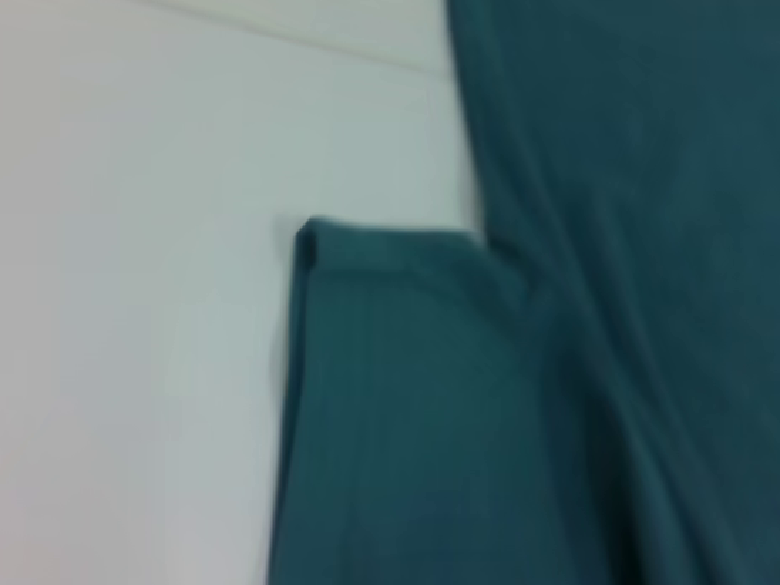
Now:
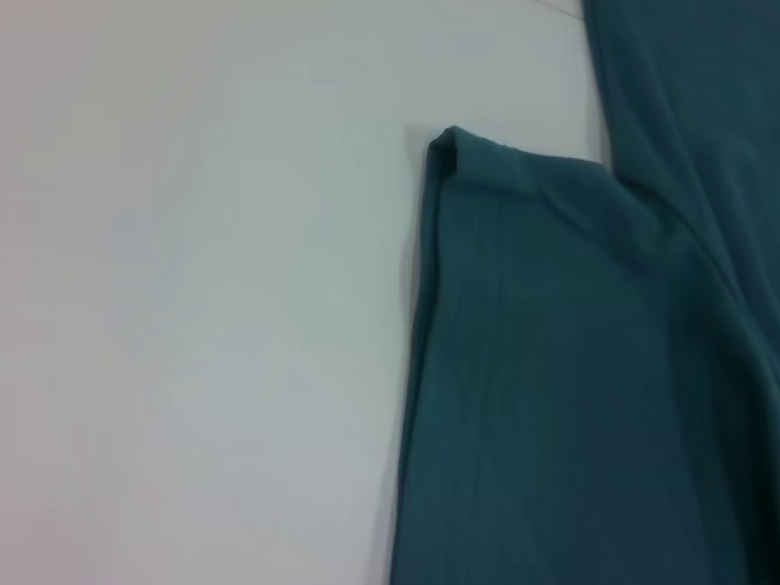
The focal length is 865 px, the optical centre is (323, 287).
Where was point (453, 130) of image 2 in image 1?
[313, 222]
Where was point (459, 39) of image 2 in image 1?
[326, 120]
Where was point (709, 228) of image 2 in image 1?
[574, 283]
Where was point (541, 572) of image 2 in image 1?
out of view
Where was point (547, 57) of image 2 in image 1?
[417, 125]
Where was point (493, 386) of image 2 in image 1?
[358, 473]
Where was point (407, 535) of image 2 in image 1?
out of view
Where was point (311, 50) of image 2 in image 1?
[175, 157]
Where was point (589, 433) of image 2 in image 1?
[455, 505]
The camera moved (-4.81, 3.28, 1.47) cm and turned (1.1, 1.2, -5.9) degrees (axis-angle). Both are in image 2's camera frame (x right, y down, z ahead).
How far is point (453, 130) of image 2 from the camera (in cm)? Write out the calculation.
In image 1: (313, 222)
Lens distortion: small
Without the rotation = (313, 222) rotated by (-1.1, -1.2, 5.9) degrees = (301, 237)
Shift in x = 301 - 453 = -152 px
Pixels from centre = 301 - 323 = -22 px
Depth = (focal length · move right - pixels from centre · move ahead) / shift = (865 · (-4.81) - (-22) · 1.47) / (-152) = (-4160.65 - (-32.34)) / (-152) = -4128.31 / (-152) = 27.2 cm
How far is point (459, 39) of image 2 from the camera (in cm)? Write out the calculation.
In image 1: (326, 120)
Lens distortion: small
Without the rotation = (326, 120) rotated by (-1.1, -1.2, 5.9) degrees = (324, 137)
Shift in x = 324 - 459 = -135 px
Pixels from centre = 324 - 323 = 1 px
Depth = (focal length · move right - pixels from centre · move ahead) / shift = (865 · (-4.81) - 1 · 1.47) / (-135) = (-4160.65 - 1.47) / (-135) = -4162.12 / (-135) = 30.8 cm
